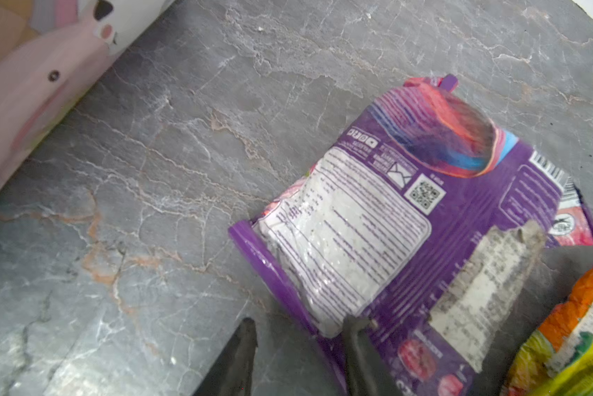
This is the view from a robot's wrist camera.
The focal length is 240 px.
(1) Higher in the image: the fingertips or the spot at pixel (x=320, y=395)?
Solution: the fingertips
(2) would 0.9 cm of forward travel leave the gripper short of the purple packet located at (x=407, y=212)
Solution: yes
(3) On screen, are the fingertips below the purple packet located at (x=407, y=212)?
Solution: yes
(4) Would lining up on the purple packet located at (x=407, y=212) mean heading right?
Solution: yes
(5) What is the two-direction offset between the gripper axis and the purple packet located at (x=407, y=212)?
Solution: right by 4.6 cm, up by 3.8 cm
